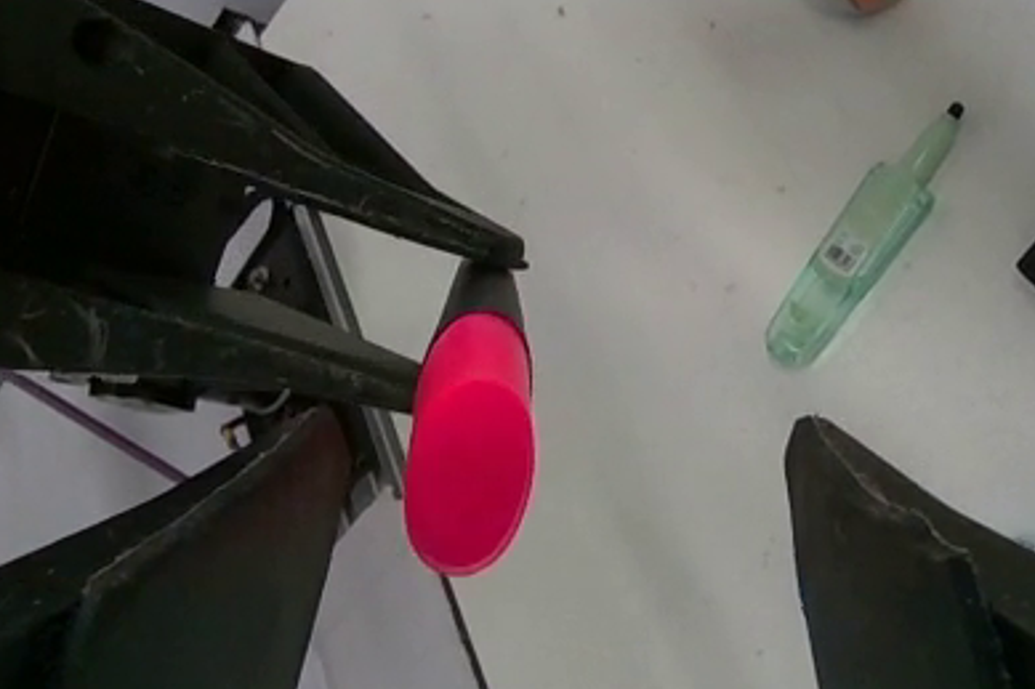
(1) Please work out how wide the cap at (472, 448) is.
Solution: ~1.5 centimetres.
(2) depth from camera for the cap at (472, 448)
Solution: ~12.6 centimetres.
